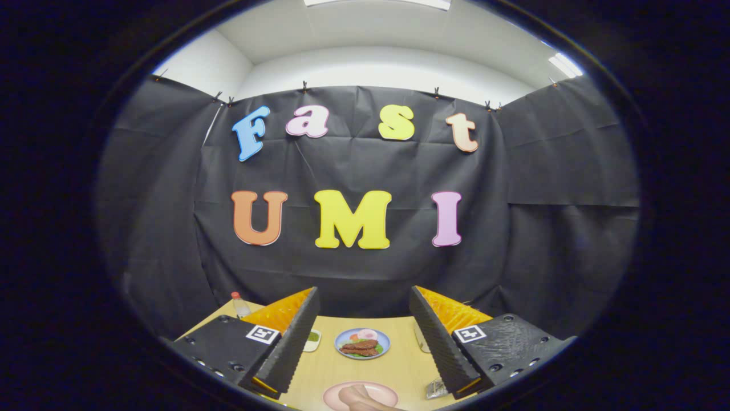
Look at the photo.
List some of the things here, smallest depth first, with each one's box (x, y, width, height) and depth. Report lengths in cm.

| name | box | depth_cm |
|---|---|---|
| clear plastic bottle | [231, 292, 20, 27] | 42.2 |
| blue plate | [335, 327, 56, 33] | 51.0 |
| orange letter U | [231, 191, 56, 54] | 76.1 |
| blue letter F | [232, 106, 38, 56] | 76.7 |
| yellow letter M | [314, 190, 78, 59] | 83.1 |

